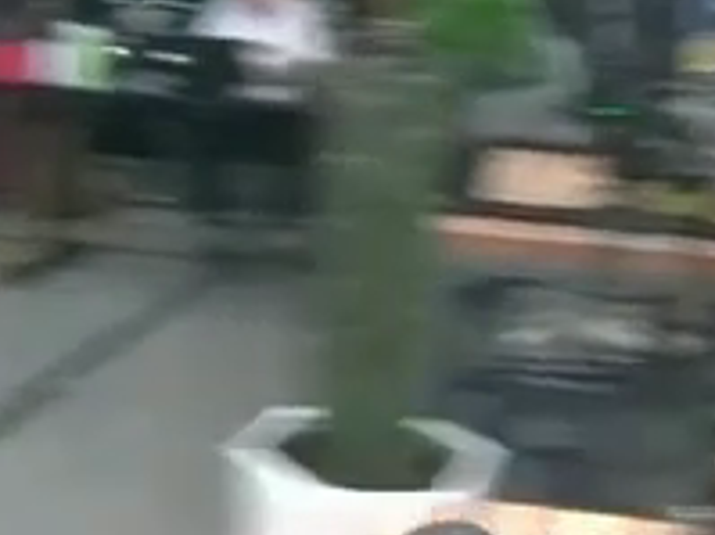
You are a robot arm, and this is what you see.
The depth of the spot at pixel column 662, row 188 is 2.1 meters.
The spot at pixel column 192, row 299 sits 4.5 meters from the camera.
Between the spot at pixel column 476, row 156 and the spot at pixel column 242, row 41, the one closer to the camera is the spot at pixel column 476, row 156.
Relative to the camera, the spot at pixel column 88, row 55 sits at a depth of 4.5 meters.
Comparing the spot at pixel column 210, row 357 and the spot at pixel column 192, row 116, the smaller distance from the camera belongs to the spot at pixel column 210, row 357.
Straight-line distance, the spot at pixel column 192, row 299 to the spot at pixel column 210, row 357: 0.7 meters.
